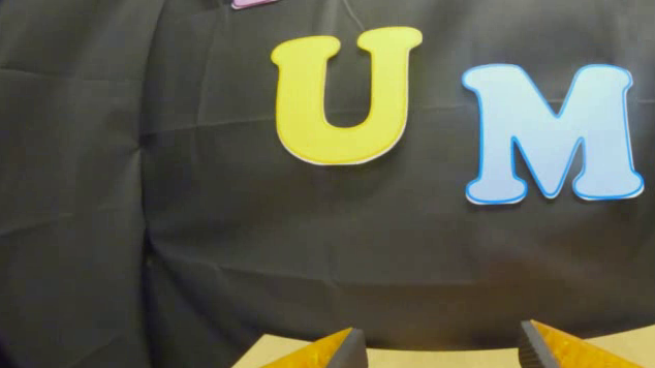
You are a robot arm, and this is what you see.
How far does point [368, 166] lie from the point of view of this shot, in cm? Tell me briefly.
Point [368, 166] is at a depth of 72.4 centimetres.
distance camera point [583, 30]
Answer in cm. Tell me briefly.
Point [583, 30] sits 51.2 centimetres from the camera.
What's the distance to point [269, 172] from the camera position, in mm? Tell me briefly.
Along the camera's viewing axis, point [269, 172] is 822 millimetres out.
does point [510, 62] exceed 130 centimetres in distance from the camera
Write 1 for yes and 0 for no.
0
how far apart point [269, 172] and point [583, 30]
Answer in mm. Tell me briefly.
The Euclidean distance from point [269, 172] to point [583, 30] measures 856 millimetres.
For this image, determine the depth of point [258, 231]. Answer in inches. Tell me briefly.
The z-distance from the camera to point [258, 231] is 32.2 inches.
